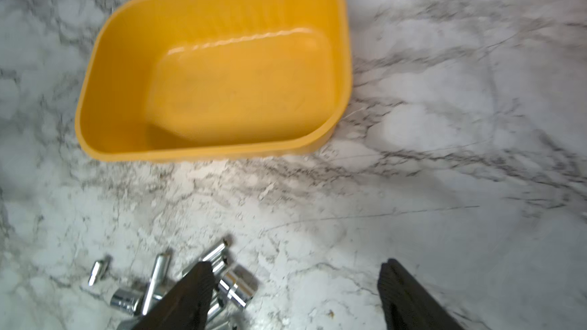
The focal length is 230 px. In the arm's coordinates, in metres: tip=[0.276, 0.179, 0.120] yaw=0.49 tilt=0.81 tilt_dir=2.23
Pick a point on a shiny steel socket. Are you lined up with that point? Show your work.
Shiny steel socket: at (236, 290)
Going straight down, the gripper lands at: (321, 253)
Offset right in the picture ≈ -0.075 m
Offset up in the picture ≈ -0.030 m
Picture right, in the arm's axes = (cos(yaw), sin(yaw)) = (cos(0.49), sin(0.49)) = (0.882, 0.471)
Picture up, in the arm's axes = (-sin(yaw), cos(yaw)) = (-0.471, 0.882)
Move = offset right × picture right + offset up × picture up = -0.075 × (0.882, 0.471) + (-0.030) × (-0.471, 0.882) = (-0.052, -0.062) m
Target = tip + move = (0.276, 0.179) + (-0.052, -0.062) = (0.224, 0.117) m
Length of the move = √((-0.052)² + (-0.062)²) = 0.081 m
Lined up (within 0.02 m)? 0.081 ≥ 0.02, so no
